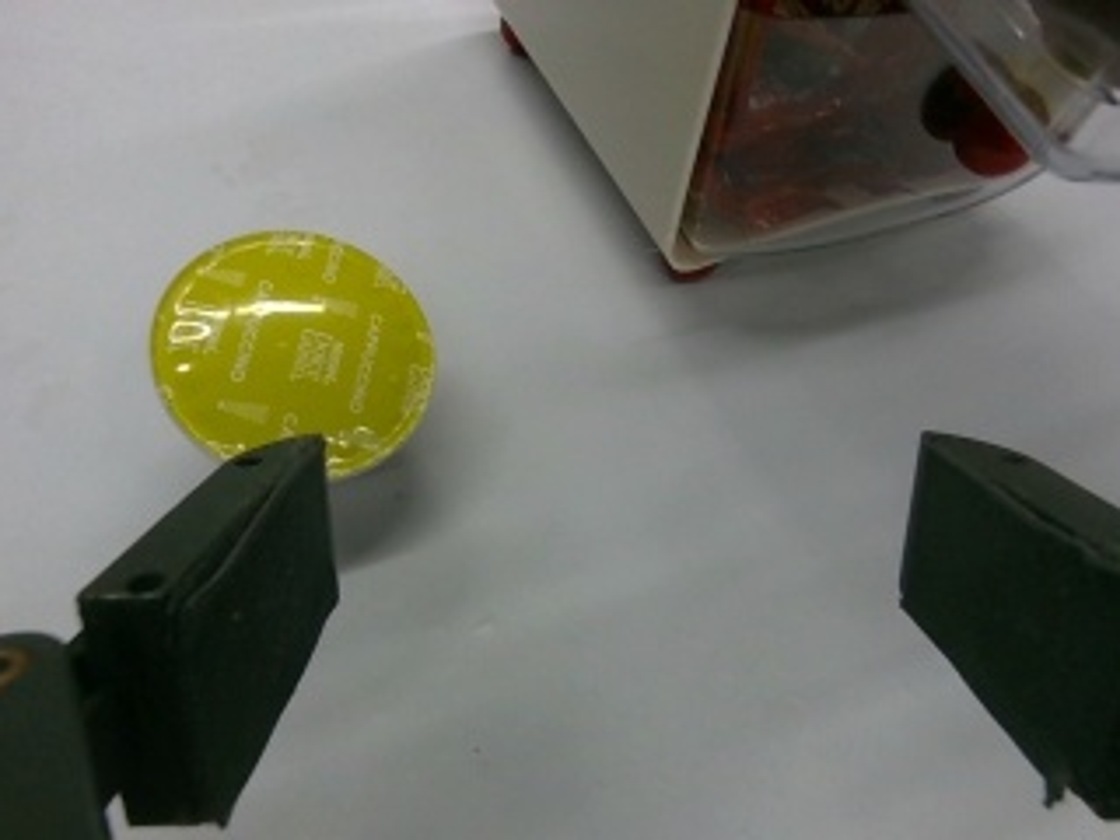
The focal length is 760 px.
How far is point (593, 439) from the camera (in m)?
0.179
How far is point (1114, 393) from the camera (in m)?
0.195
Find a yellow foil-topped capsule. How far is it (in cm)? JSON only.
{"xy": [295, 351], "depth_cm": 14.4}
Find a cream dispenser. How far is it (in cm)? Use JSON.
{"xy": [642, 106], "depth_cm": 17.7}
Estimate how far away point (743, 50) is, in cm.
14.3
